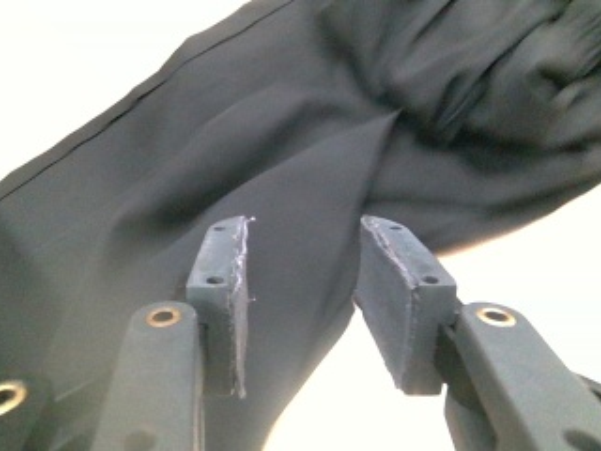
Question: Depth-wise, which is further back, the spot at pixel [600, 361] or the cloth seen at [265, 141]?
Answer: cloth seen at [265, 141]

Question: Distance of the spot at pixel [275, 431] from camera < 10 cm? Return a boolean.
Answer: False

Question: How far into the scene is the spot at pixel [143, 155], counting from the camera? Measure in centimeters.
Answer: 24.3

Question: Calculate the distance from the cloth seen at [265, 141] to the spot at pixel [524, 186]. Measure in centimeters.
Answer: 13.8

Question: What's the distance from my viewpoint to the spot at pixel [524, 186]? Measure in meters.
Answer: 0.213

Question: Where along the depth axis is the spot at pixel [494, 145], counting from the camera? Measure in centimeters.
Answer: 22.7

